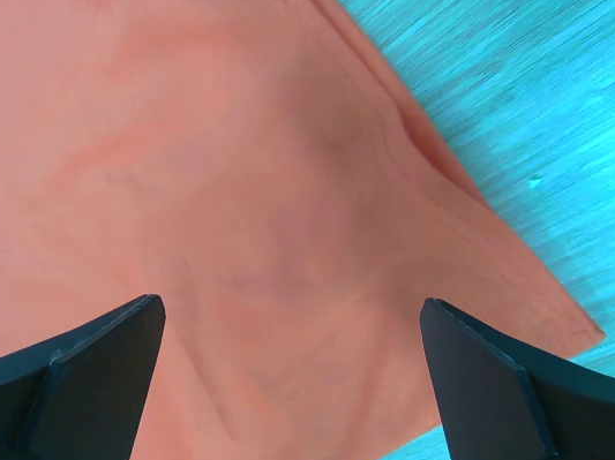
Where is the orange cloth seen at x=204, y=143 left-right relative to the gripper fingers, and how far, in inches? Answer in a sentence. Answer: The arm's lateral step to align the jaws with the orange cloth seen at x=204, y=143 is 1.8 inches to the left.
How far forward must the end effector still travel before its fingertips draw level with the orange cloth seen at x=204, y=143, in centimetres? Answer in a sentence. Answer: Measured along the approach axis, the fingertips are short of the orange cloth seen at x=204, y=143 by 10.9 centimetres.
